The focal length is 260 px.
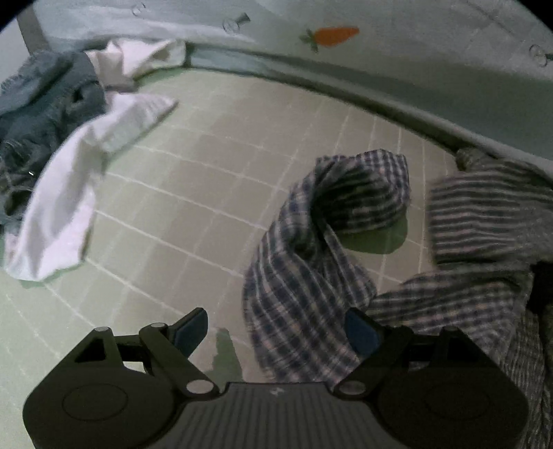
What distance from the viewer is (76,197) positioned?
209mm

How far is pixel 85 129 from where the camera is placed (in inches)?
7.95

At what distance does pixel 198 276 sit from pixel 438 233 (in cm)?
23.4

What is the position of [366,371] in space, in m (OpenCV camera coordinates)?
(0.027, 0.036, 0.068)

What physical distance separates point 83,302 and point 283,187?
8.59 inches

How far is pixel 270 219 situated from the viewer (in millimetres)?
227

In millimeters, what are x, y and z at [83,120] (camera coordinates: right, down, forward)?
(-253, -173, 237)

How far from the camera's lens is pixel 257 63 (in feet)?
1.033

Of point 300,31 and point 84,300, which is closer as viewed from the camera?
point 84,300

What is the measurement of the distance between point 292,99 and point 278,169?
14.4 centimetres

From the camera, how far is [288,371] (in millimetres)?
168

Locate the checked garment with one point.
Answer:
[311, 276]

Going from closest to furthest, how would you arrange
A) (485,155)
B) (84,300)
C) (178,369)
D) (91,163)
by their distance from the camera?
(178,369) → (84,300) → (91,163) → (485,155)

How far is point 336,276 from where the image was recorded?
20.0 cm

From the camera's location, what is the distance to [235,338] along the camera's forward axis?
0.182 meters

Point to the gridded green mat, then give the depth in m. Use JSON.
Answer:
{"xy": [180, 193], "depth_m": 0.234}

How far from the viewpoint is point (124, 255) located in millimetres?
203

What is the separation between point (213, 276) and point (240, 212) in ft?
0.209
